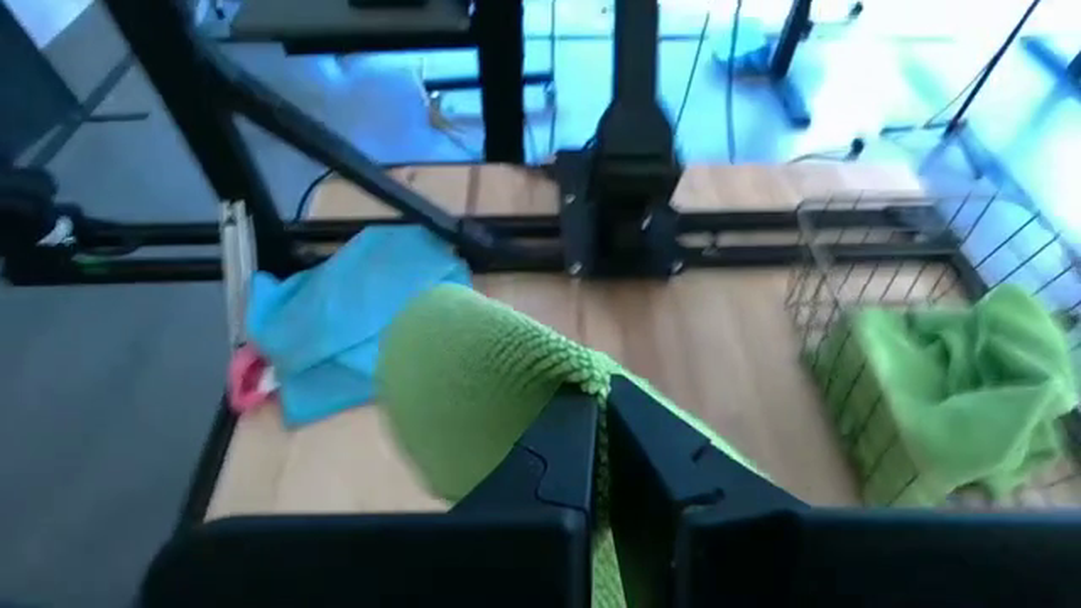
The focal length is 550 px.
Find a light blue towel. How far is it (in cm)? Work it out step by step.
Position in the image: (321, 313)
Edge pixels: (265, 356), (468, 273)
Size in the image = sqrt((468 - 265)^2 + (356 - 273)^2) = 219 px
Actual size: about 19.8 cm
Depth = focal length * actual size / size in the image = 550 * 19.8 / 219 = 49.7 cm
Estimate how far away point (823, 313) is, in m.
0.57
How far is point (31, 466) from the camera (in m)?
1.38
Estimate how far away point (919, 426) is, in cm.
38.1
